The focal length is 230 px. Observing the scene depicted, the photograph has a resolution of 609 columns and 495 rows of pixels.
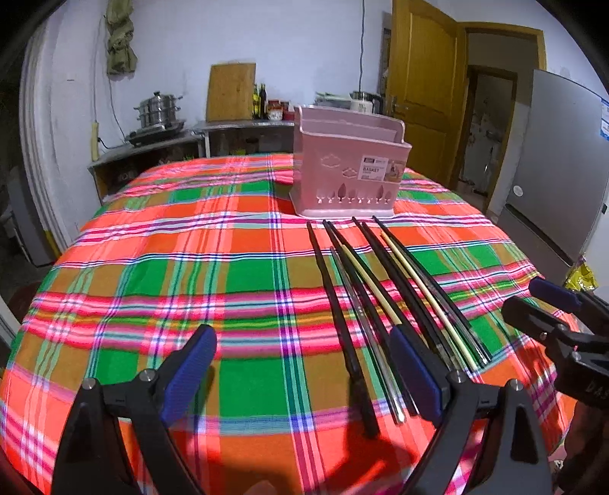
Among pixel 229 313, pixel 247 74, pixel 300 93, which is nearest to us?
pixel 229 313

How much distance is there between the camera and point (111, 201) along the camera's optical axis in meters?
0.325

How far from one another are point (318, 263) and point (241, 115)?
1515 millimetres

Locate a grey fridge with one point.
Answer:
[560, 163]

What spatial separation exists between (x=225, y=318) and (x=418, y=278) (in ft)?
0.601

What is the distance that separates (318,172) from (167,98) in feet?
4.339

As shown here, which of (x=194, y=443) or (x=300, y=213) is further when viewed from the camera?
(x=300, y=213)

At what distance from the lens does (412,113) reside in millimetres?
1279

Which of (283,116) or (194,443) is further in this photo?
(283,116)

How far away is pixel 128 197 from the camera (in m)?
0.334

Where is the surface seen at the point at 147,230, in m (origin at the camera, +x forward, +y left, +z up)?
(0.254, 0.198, 0.040)

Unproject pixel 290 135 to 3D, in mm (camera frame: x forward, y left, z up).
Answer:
(1447, 70, 869)

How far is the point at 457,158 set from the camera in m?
2.512

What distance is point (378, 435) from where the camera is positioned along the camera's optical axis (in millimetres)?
106

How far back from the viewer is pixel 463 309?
18.6cm

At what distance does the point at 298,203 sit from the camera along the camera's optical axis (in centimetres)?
29.8

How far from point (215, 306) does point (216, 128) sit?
117.4 cm

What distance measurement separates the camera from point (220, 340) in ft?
0.513
